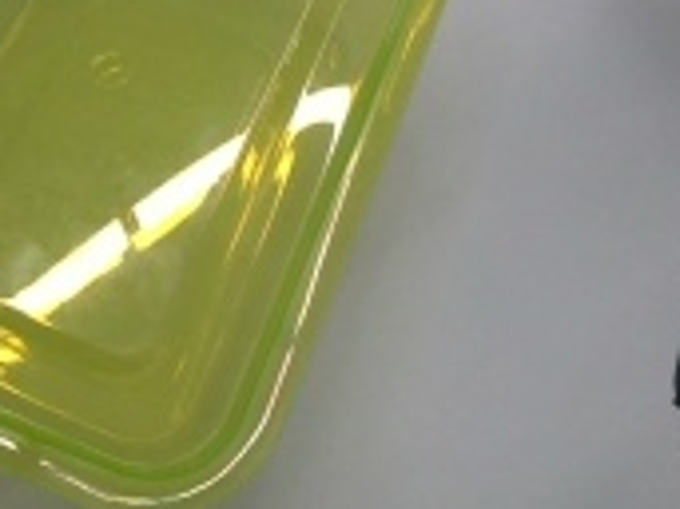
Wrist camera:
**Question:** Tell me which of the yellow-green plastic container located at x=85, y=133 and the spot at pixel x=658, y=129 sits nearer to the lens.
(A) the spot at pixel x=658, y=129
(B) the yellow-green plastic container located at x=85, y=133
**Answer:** (B)

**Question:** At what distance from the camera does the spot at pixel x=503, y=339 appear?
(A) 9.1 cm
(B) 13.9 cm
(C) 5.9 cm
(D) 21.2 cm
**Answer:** (D)

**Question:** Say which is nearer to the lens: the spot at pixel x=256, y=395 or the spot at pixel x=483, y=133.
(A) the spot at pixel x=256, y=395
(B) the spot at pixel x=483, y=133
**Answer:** (A)

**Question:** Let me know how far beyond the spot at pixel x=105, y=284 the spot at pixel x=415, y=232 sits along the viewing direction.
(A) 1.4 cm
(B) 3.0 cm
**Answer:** (B)

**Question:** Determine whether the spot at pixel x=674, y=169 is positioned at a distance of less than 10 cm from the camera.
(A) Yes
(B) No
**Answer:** (B)

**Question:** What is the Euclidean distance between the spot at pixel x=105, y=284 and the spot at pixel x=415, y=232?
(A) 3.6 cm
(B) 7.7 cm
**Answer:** (B)

